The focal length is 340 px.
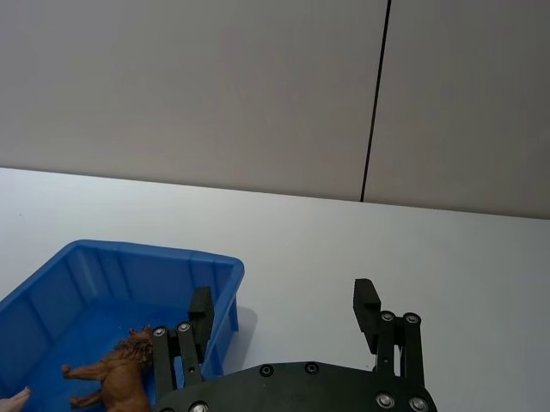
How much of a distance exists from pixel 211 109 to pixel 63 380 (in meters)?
0.384

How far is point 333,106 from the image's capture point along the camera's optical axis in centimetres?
47.4

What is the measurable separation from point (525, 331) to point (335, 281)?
0.187 metres

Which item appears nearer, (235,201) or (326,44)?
(326,44)

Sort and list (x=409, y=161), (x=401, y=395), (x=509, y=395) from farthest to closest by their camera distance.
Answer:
(x=409, y=161), (x=509, y=395), (x=401, y=395)

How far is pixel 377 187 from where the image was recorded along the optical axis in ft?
1.714

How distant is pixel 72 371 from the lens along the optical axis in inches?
10.13

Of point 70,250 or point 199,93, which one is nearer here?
point 70,250

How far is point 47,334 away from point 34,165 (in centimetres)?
46.4

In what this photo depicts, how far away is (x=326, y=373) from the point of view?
11.1 cm

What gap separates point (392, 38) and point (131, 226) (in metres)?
0.427

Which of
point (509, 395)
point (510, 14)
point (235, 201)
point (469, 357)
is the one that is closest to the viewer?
point (509, 395)

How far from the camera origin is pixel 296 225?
1.574 feet

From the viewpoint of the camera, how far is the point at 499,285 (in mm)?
377

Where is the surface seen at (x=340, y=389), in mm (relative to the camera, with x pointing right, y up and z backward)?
(21, -58, -106)

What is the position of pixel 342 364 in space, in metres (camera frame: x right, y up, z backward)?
(0.061, -0.140, -0.298)

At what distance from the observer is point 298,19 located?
429 millimetres

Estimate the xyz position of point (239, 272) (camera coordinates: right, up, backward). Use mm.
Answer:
(-30, -58, -295)

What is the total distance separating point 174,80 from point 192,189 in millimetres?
173

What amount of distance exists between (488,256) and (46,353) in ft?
1.609

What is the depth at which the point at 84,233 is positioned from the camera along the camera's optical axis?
1.524 feet

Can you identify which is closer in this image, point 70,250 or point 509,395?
point 509,395

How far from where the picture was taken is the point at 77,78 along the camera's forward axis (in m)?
0.530
